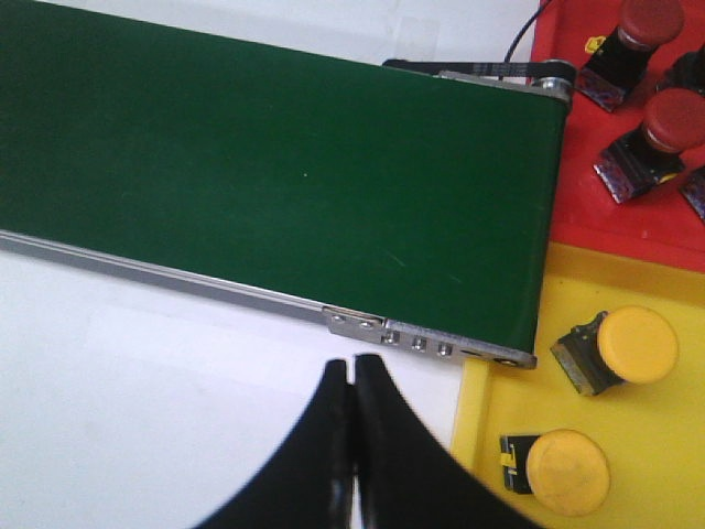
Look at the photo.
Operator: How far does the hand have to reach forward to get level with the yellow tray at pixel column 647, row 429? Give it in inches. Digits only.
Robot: 6.8
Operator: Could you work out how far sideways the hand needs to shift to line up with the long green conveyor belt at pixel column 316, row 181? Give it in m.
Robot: left by 0.023
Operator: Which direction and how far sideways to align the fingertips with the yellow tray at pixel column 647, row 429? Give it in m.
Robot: right by 0.174
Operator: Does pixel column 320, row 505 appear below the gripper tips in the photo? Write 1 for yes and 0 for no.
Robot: 1
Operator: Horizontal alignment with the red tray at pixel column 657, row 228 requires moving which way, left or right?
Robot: right
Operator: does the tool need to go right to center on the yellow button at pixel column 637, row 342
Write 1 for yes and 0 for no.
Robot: 1
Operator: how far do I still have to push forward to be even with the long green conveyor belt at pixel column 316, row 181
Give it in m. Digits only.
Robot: 0.205
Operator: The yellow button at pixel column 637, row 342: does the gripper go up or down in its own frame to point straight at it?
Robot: down
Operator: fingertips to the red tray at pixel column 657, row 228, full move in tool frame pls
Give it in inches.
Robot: right by 7.8, down by 1.6, forward by 9.8
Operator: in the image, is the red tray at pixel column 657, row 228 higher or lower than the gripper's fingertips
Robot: higher
